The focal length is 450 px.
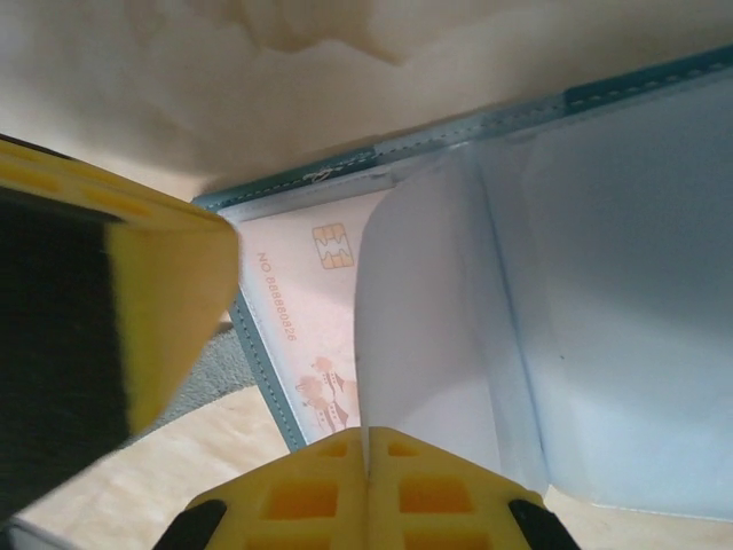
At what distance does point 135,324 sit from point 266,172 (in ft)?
0.218

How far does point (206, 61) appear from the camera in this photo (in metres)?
0.113

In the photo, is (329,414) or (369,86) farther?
(329,414)

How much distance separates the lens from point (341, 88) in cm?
10.5

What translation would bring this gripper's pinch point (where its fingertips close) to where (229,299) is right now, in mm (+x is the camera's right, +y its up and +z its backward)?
(-29, 31, 0)

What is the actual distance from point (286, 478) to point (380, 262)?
5.5cm

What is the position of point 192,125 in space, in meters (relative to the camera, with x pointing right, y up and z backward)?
(-0.047, 0.042, -0.121)

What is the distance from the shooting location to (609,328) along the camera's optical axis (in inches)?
4.05

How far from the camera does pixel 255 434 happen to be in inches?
6.44

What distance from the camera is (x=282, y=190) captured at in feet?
0.394

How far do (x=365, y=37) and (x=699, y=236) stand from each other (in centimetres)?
8.2

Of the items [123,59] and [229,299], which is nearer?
[229,299]

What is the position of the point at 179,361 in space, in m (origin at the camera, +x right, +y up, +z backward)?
(-0.032, -0.014, -0.075)

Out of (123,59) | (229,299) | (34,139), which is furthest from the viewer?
(34,139)

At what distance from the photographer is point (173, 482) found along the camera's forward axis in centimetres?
19.3

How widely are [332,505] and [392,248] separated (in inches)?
2.31

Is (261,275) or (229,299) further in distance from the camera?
(261,275)

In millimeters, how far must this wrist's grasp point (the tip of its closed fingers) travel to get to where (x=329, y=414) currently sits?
55

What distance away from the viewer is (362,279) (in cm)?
11.3

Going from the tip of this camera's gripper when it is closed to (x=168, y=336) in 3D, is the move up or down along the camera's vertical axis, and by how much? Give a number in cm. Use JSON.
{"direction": "up", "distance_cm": 2.6}

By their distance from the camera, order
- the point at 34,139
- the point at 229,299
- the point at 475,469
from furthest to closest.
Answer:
the point at 34,139 > the point at 229,299 > the point at 475,469

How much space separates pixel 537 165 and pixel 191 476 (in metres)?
0.178

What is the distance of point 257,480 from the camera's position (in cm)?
6.9

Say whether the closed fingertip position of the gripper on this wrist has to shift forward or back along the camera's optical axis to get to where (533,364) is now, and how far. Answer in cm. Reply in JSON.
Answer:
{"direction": "forward", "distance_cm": 2.0}

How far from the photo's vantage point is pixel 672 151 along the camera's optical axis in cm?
8.7

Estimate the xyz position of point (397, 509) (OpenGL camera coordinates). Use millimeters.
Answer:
(4, -31, -61)

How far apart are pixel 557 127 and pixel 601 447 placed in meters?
0.081
